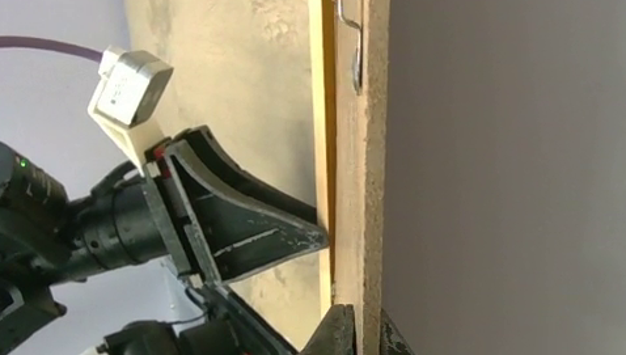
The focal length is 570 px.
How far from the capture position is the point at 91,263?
15.32 inches

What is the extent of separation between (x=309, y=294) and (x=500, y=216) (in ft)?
0.81

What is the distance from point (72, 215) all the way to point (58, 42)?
473 mm

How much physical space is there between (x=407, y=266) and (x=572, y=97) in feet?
0.52

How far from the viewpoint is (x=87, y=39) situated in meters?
0.80

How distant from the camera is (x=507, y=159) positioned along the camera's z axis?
271mm

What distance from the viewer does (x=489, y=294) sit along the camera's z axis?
0.30 meters

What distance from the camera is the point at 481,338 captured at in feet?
1.02

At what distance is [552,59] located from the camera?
9.42 inches

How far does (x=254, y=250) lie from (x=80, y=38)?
536mm

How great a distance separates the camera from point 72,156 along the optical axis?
0.82 metres

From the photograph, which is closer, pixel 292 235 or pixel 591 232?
pixel 591 232

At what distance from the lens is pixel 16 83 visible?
770mm

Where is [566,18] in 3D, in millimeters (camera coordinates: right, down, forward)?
(105, -66, 230)

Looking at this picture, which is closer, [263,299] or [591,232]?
[591,232]

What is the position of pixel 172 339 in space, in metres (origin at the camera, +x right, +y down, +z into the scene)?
(-0.153, 0.179, 0.631)

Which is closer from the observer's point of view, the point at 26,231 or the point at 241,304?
the point at 26,231

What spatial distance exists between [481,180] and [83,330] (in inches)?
30.72

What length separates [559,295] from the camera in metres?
0.26

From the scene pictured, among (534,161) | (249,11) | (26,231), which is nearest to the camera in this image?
(534,161)

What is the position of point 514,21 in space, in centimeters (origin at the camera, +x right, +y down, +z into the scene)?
(9.1, -7.0, 25.3)

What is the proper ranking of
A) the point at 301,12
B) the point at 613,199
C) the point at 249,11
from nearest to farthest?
the point at 613,199 < the point at 301,12 < the point at 249,11

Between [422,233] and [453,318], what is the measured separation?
0.06 m
